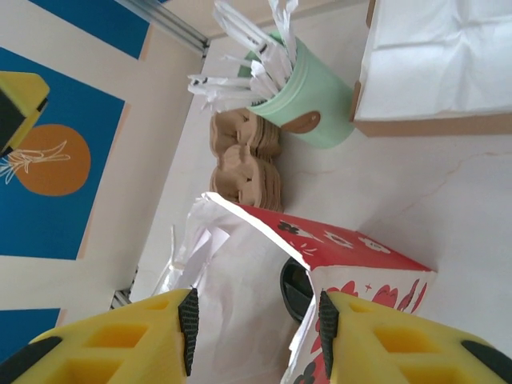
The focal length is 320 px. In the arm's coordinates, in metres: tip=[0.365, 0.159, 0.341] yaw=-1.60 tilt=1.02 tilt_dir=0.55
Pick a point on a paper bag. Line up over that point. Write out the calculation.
Paper bag: at (237, 247)
Going straight down, the gripper lands at: (466, 300)
Error right in the image ~ -0.149 m
Error up in the image ~ 0.048 m
Image right, in the arm's axes = (cos(yaw), sin(yaw)) = (cos(-1.60), sin(-1.60)) = (-0.029, -1.000)
Image up, in the arm's axes = (-sin(yaw), cos(yaw)) = (1.000, -0.029)
Move = error right * image right + error up * image up = -0.149 * (-0.029, -1.000) + 0.048 * (1.000, -0.029) = (0.052, 0.148) m
New position = tip + move = (0.365, 0.159) + (0.052, 0.148) = (0.417, 0.307) m
Distance to move = sqrt(0.052**2 + 0.148**2) = 0.157 m
Lined up to begin with (within 0.02 m)? 0.157 >= 0.02, so no
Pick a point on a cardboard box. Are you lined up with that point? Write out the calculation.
Cardboard box: at (493, 122)
Going straight down, the gripper lands at: (466, 300)
Error right in the image ~ 0.060 m
Error up in the image ~ 0.171 m
Image right, in the arm's axes = (cos(yaw), sin(yaw)) = (cos(-1.60), sin(-1.60)) = (-0.029, -1.000)
Image up, in the arm's axes = (-sin(yaw), cos(yaw)) = (1.000, -0.029)
Move = error right * image right + error up * image up = 0.060 * (-0.029, -1.000) + 0.171 * (1.000, -0.029) = (0.169, -0.065) m
New position = tip + move = (0.365, 0.159) + (0.169, -0.065) = (0.534, 0.094) m
Distance to move = sqrt(0.169**2 + (-0.065)**2) = 0.181 m
Lined up (within 0.02 m)? 0.181 >= 0.02, so no
